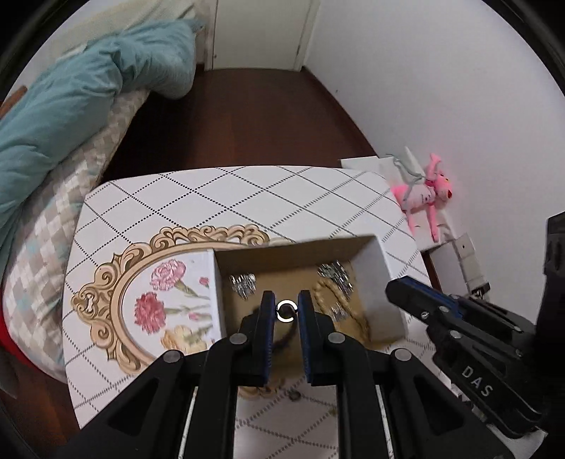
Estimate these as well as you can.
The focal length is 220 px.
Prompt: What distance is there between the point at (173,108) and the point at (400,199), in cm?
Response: 140.0 cm

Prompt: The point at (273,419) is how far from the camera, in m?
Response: 0.179 m

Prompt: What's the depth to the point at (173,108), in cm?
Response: 108.1 cm

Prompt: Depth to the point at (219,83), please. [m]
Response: 1.313 m

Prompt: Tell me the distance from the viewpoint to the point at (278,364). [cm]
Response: 21.0 cm

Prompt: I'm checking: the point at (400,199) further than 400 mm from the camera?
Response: yes

